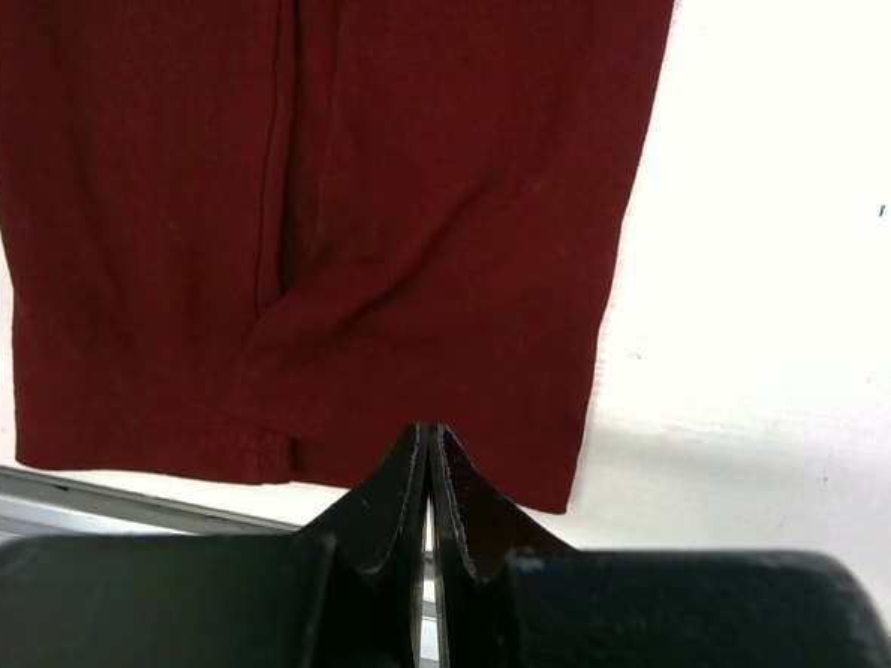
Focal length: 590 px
Query: I need to center on the maroon cloth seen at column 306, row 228. Shift left or right?
Result: Left
